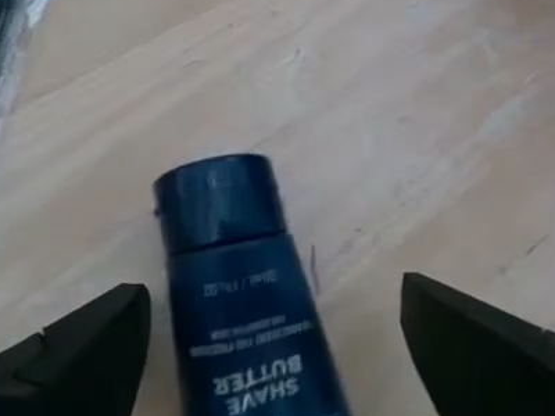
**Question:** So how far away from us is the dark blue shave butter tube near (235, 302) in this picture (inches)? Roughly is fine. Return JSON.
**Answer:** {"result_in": 4}

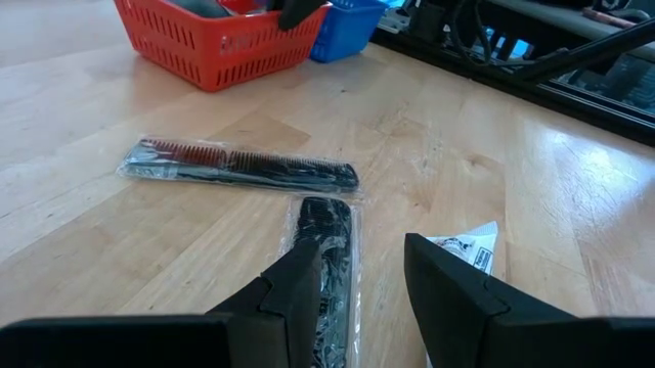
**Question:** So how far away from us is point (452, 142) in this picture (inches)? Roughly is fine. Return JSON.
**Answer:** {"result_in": 11}

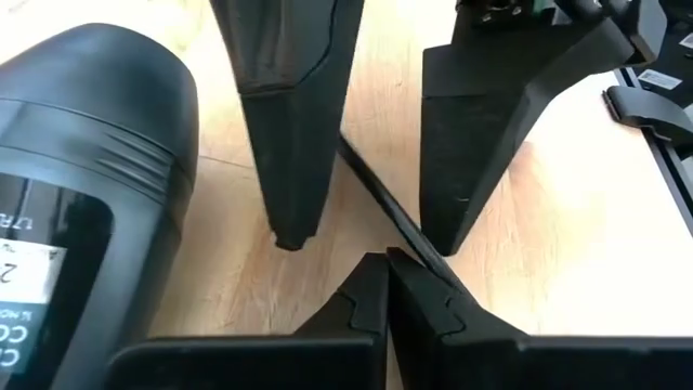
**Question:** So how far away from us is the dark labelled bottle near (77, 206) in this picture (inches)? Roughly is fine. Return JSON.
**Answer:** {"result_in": 3}

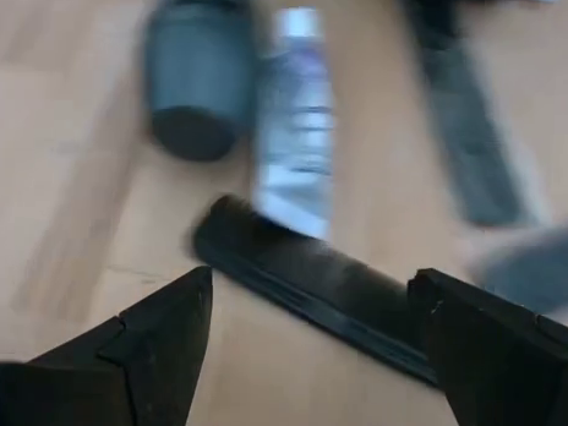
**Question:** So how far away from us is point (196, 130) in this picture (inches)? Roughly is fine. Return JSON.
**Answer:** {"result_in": 5}

